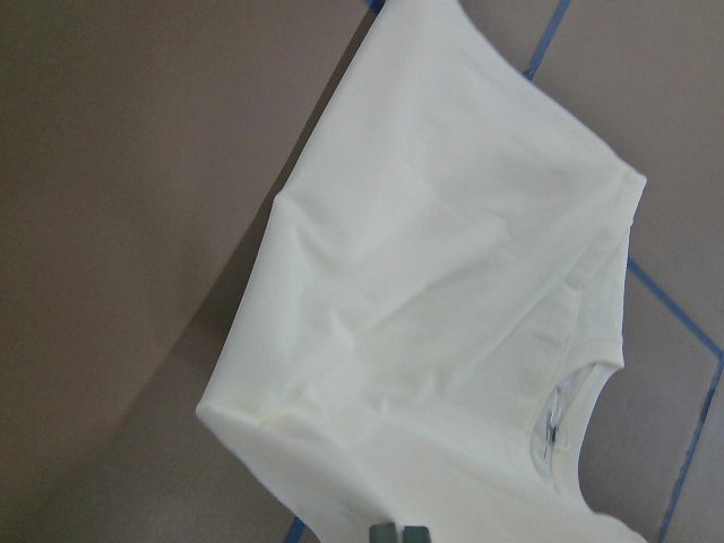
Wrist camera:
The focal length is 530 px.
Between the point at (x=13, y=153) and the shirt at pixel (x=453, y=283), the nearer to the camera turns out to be the point at (x=13, y=153).
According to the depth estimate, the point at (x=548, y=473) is 42.0 centimeters from the camera.
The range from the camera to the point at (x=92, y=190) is 28.7 centimeters.
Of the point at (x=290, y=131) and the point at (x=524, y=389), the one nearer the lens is the point at (x=290, y=131).
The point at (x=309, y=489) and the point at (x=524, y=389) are 27.2 centimeters apart.
